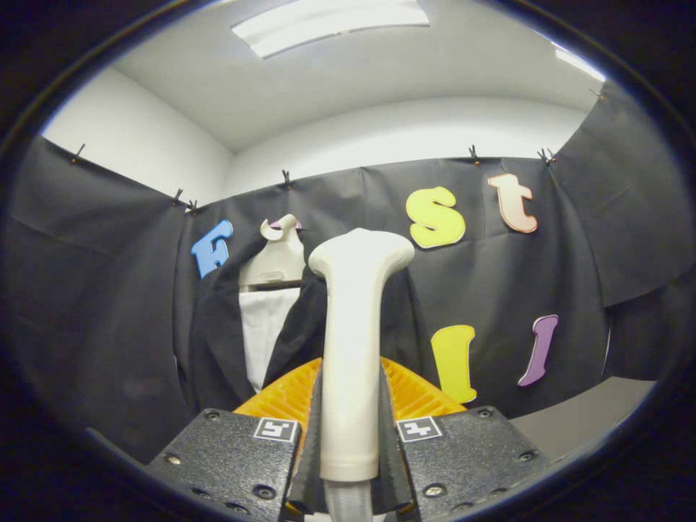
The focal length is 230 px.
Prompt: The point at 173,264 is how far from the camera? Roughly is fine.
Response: Somewhere near 85 centimetres.

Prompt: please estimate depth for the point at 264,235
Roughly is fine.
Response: 40 centimetres.

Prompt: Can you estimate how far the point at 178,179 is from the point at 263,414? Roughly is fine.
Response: ~189 centimetres

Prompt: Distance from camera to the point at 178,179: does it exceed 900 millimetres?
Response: Yep.

